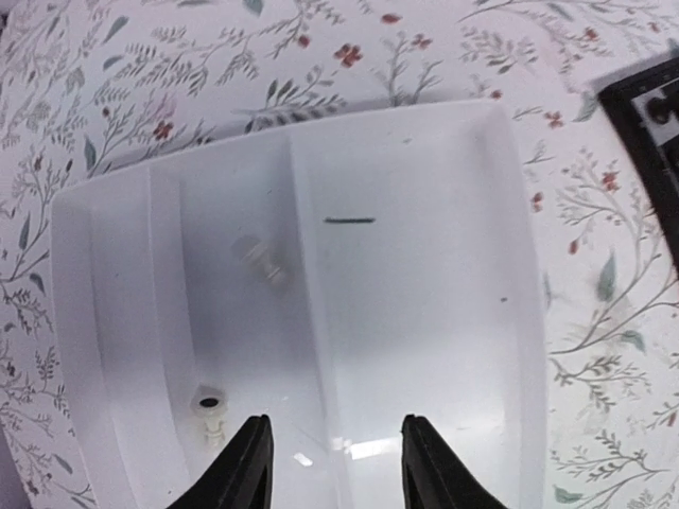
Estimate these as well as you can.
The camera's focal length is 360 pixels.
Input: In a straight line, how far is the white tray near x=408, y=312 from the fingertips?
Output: 9.4 centimeters
